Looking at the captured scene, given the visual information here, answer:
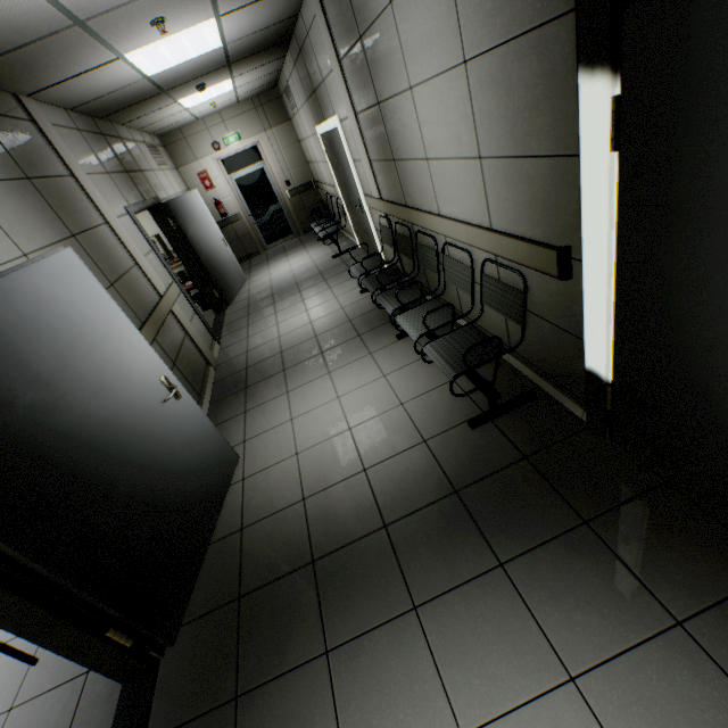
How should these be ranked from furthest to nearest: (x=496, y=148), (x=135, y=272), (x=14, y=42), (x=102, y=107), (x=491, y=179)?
(x=102, y=107) → (x=135, y=272) → (x=14, y=42) → (x=491, y=179) → (x=496, y=148)

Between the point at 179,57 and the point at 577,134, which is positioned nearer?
the point at 577,134

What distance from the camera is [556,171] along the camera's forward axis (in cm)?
172

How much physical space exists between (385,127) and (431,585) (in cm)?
377

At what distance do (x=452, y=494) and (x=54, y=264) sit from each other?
2751 mm

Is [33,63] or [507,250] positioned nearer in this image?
[507,250]

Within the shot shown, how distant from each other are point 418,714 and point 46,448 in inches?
82.6

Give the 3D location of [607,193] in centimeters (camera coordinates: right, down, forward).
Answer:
(99, -69, 148)

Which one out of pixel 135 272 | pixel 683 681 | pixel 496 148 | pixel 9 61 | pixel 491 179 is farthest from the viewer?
pixel 135 272

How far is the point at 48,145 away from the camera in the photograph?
3.52 meters

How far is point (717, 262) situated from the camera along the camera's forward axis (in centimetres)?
121

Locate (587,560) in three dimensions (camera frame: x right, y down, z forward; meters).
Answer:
(1.10, 0.96, 1.79)

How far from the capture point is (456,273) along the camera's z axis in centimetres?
317

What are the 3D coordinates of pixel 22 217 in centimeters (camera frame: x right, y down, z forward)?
(-253, -108, 270)

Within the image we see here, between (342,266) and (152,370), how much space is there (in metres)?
4.74

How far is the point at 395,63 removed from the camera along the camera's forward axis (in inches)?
108

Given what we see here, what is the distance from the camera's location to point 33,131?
3.38 m

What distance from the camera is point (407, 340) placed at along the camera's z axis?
13.0 ft

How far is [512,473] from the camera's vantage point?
7.51 feet

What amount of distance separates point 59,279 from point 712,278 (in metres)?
3.09

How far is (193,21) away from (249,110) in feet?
20.3

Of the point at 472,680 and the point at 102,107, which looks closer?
the point at 472,680

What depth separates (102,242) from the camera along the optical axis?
3689mm
